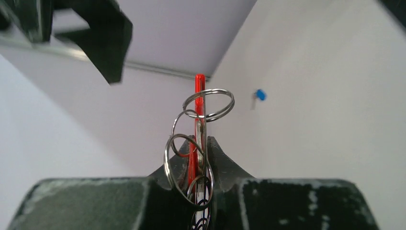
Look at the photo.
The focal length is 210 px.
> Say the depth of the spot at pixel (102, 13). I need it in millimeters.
225 millimeters
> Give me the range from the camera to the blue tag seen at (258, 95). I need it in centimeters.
61.7 centimeters
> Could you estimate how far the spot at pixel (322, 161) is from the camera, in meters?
0.395 meters
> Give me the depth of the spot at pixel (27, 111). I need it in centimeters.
74.5 centimeters
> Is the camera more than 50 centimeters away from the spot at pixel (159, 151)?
yes
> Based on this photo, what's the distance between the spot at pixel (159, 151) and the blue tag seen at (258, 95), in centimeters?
44.7 centimeters
